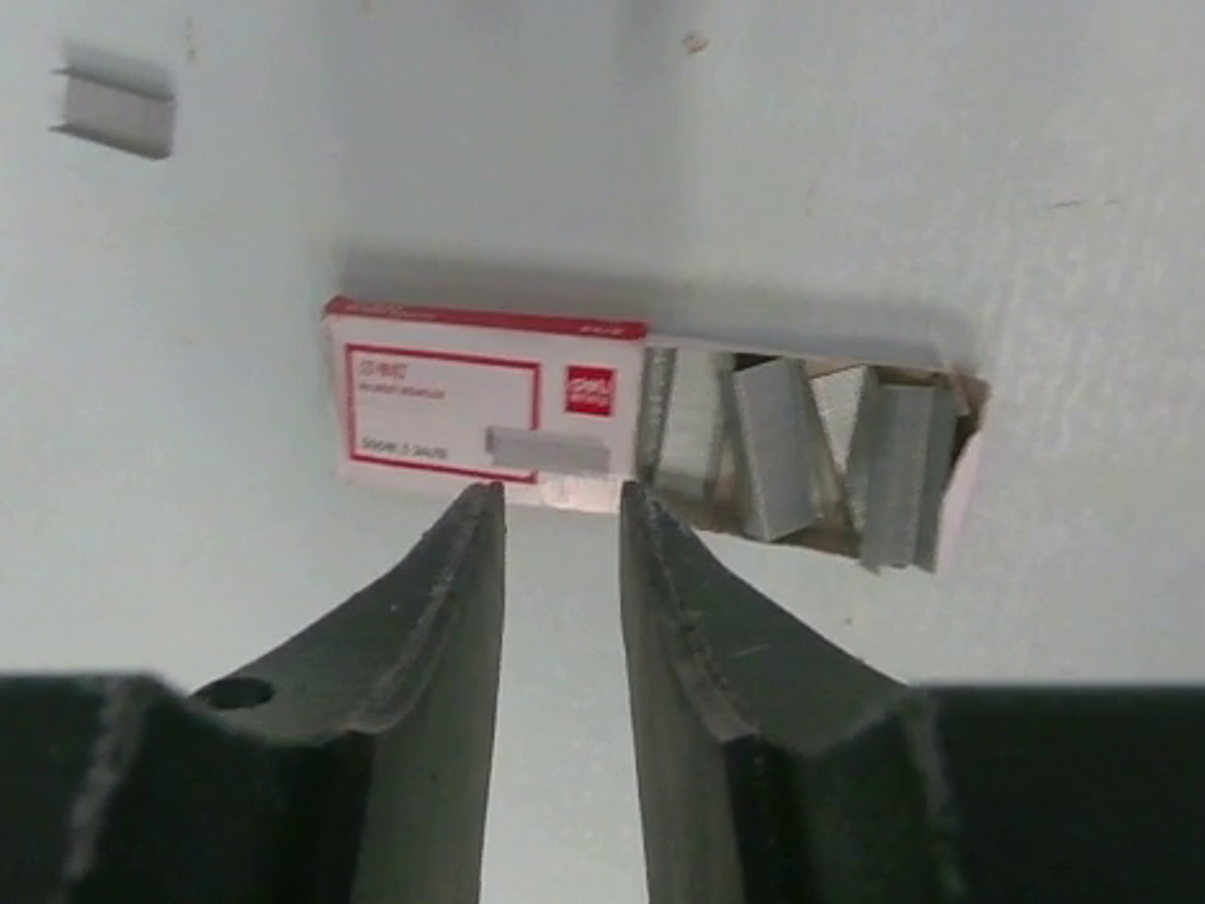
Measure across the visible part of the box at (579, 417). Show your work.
True span ≈ 13.2 cm
Edge pixels: (336, 384), (974, 472)
Span in pixels = √((974 - 336)² + (472 - 384)²) = 644 px
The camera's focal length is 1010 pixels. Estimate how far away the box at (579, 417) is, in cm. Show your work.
Distance from the camera = focal length · true span / span in pixels = 1010 · 13.2 / 644 = 20.7 cm
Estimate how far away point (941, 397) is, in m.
0.20
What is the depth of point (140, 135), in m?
0.22
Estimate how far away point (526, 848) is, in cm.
25.6
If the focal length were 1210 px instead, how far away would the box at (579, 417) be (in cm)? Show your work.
Distance from the camera = focal length · true span / span in pixels = 1210 · 13.2 / 644 = 24.8 cm
